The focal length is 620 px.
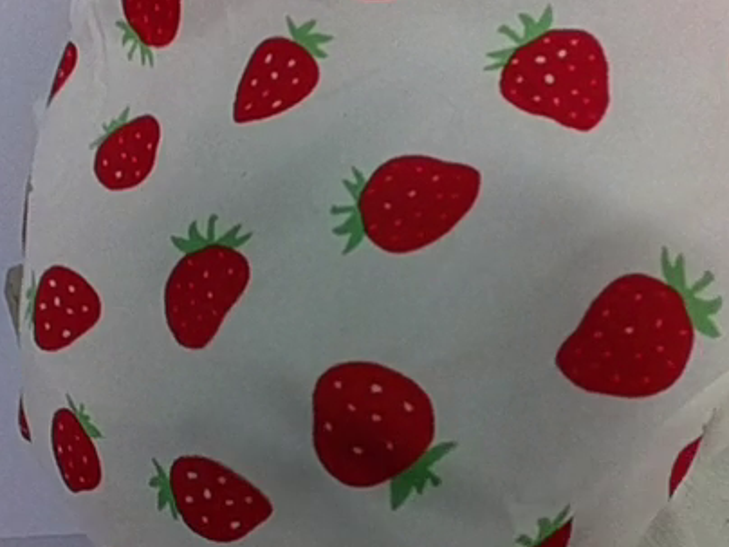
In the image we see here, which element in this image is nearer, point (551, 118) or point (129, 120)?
point (551, 118)

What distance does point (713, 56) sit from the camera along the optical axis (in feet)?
0.28

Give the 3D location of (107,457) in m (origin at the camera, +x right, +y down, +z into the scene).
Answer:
(-0.052, 0.036, 0.112)

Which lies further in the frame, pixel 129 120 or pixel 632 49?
pixel 129 120

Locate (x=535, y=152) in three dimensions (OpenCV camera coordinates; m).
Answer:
(0.026, -0.019, 0.090)

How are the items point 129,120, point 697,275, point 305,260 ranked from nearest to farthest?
point 697,275 → point 305,260 → point 129,120

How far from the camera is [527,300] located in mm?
86

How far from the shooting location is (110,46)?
0.13 meters

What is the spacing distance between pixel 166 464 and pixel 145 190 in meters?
0.05

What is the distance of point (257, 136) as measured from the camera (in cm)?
11.0

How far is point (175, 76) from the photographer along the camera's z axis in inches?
4.76

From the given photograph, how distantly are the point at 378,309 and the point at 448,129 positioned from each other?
0.101 ft

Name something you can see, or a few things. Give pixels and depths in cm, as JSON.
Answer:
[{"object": "blanket", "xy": [390, 262], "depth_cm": 9.5}]

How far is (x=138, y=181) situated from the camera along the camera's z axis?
11.9 centimetres

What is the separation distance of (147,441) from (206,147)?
0.187 feet

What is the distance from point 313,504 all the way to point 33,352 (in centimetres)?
7.4

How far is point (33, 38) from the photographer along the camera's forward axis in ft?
1.22

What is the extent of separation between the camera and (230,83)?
4.54 inches
